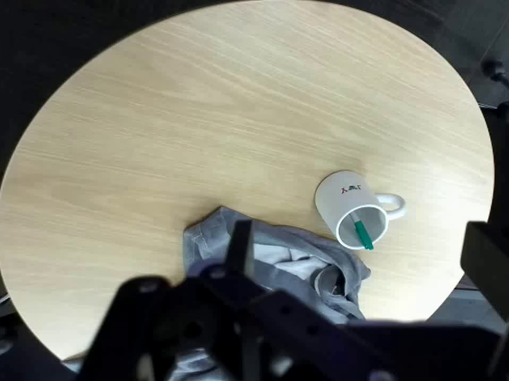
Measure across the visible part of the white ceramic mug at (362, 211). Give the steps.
Real size ≈ 13.1 cm
Edge pixels: (327, 177), (384, 233)
Apparent size = sqrt((384 - 327)^2 + (233 - 177)^2) = 80 px
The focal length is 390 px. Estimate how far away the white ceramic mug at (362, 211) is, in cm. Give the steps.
Distance = focal length * real size / apparent size = 390 * 13.1 / 80 = 63.9 cm
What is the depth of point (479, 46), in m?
1.394
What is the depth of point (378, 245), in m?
0.788
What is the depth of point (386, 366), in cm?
7.2
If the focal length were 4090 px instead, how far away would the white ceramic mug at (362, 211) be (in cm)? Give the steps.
Distance = focal length * real size / apparent size = 4090 * 13.1 / 80 = 669.7 cm
